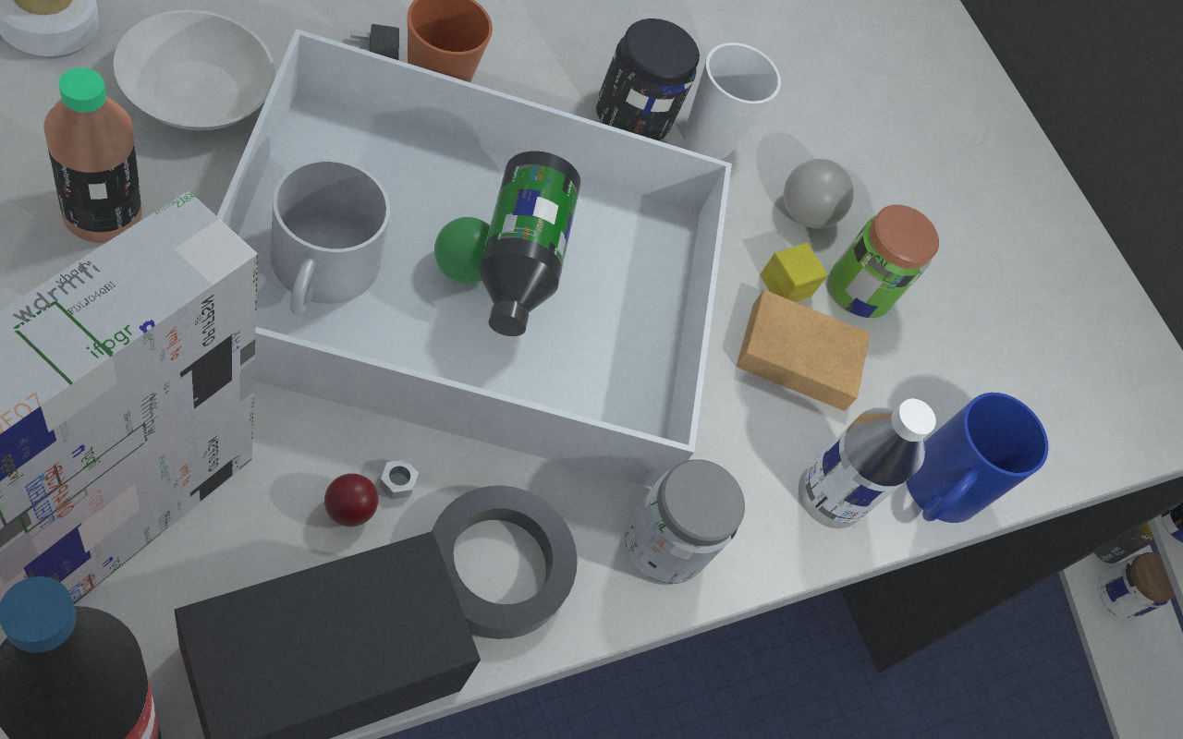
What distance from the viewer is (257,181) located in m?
1.009

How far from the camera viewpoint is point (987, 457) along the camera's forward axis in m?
1.048

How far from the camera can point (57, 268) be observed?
3.070 feet

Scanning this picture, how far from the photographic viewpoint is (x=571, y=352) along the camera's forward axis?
3.337 feet

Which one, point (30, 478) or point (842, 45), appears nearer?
point (30, 478)

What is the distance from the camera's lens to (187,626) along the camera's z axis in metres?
0.747

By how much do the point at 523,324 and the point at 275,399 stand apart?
203 mm

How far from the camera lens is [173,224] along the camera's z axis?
659 millimetres

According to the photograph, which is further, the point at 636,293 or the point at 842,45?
the point at 842,45

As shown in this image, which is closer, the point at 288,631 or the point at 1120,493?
the point at 288,631

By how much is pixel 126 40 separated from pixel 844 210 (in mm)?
661

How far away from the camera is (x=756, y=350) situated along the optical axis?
1.038 metres

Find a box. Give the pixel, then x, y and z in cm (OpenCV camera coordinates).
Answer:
[328,646], at (-17.0, 17.9, 76.3)

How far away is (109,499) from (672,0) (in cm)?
81.1

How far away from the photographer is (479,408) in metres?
0.912

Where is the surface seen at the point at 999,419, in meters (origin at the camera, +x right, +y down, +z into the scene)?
(0.350, 0.043, 1.014)

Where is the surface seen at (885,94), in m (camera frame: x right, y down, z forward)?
(0.319, -0.298, 1.283)

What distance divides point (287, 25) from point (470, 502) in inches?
20.24
